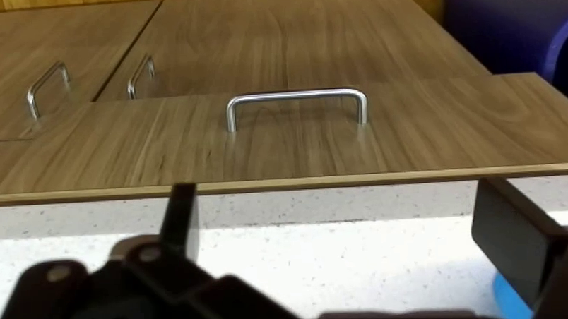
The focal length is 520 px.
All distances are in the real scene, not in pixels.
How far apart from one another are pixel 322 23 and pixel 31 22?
0.530 metres

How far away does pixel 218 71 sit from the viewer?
0.612 metres

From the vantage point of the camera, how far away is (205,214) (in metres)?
0.315

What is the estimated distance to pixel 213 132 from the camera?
405 millimetres

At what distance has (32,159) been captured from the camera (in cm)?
38.6

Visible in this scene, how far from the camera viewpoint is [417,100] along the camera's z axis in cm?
44.1

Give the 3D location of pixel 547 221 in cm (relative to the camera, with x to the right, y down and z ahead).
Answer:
(6.4, 1.5, 13.3)

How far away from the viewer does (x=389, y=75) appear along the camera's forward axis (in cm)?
57.4

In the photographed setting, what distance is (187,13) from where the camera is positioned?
86.1 cm

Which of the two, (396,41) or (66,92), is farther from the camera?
(396,41)

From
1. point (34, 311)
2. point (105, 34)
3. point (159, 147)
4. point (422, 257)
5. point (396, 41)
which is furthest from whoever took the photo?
point (105, 34)

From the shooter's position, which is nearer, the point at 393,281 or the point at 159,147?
the point at 393,281

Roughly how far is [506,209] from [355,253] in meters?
0.177

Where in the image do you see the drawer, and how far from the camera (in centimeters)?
(308, 157), 36.7 centimeters

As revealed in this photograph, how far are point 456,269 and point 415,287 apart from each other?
2.7cm

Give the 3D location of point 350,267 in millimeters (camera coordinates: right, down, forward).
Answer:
(40, 66, 322)

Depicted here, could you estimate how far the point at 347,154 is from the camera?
1.206 feet

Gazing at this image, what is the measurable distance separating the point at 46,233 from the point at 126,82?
33.0cm
